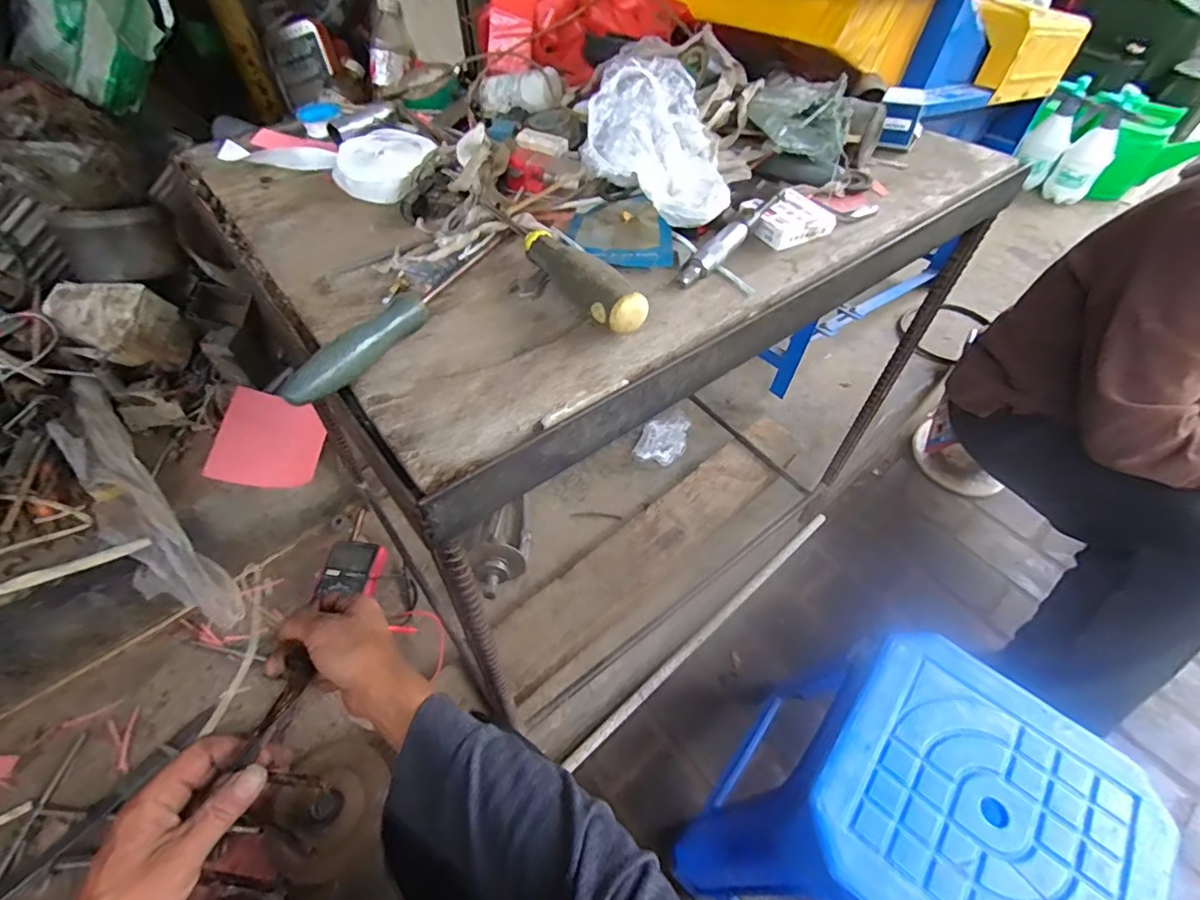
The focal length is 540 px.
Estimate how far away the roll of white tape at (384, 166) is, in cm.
47.1
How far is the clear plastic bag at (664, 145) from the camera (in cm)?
38.6
